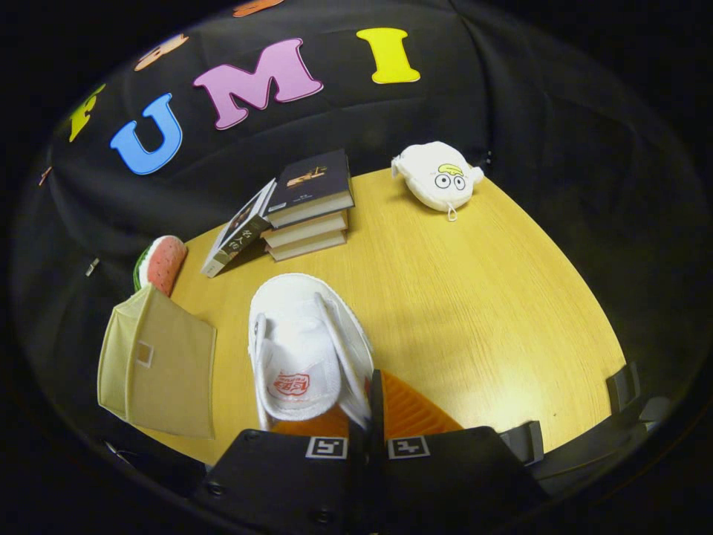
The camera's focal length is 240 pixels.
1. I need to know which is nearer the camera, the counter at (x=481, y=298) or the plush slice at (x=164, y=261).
The counter.
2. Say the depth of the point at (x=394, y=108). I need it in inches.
24.6 inches.
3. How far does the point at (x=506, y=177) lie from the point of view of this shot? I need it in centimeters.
78.4 centimeters.
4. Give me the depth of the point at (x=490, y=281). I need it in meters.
0.320 meters.
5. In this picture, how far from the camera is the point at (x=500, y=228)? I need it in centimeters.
38.2 centimeters.
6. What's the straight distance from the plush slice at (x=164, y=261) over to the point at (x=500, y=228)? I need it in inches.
33.6 inches.
